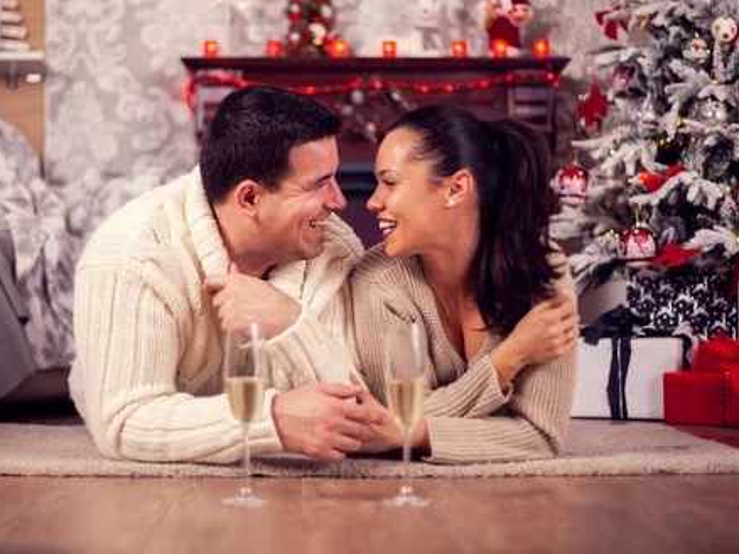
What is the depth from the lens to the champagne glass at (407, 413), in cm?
145.1
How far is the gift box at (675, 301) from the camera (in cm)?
363.5
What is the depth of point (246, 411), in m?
1.456
